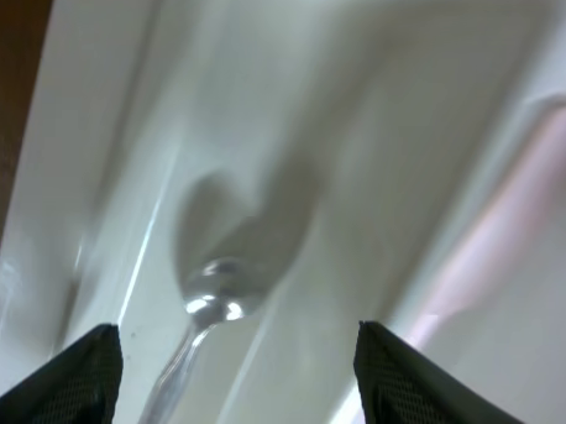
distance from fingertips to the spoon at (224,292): 2.0 in
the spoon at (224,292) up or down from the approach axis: down
